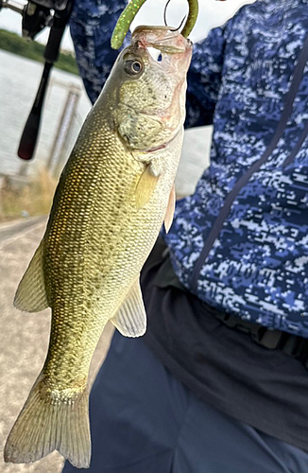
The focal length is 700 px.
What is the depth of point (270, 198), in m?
0.533
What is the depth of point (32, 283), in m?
0.513
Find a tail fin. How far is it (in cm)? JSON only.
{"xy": [50, 429], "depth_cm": 50.6}
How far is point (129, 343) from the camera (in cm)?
61.9
